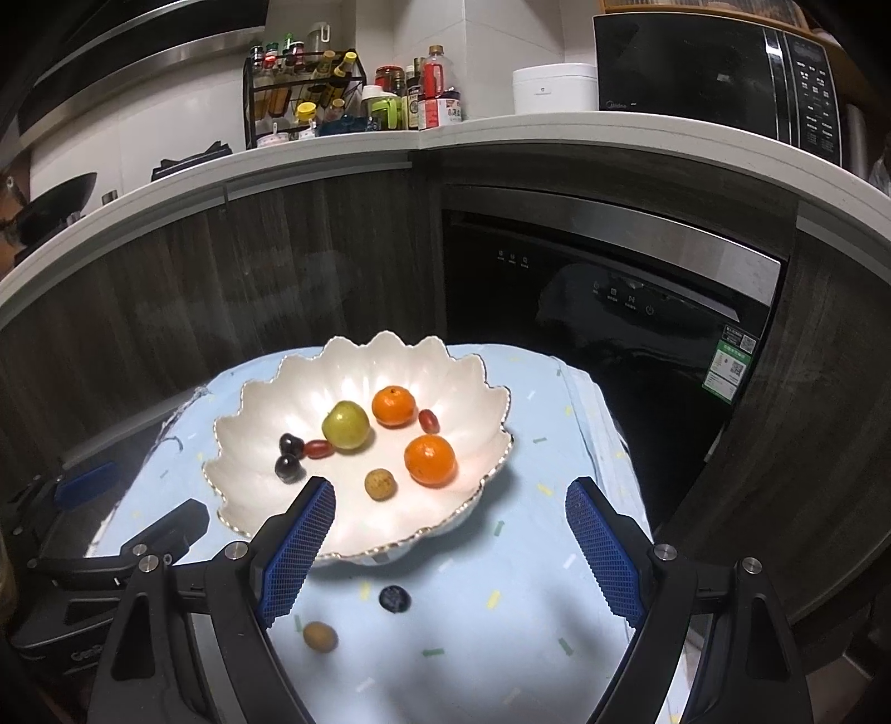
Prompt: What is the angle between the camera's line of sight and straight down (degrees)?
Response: ~57°

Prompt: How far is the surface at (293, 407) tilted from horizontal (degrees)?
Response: ~47°

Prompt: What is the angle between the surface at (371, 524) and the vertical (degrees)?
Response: ~83°

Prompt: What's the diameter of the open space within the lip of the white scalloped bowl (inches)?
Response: ~11 inches

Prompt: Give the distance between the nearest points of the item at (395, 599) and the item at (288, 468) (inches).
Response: ~6 inches

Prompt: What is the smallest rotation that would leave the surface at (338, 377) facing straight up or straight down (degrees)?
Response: ~48°

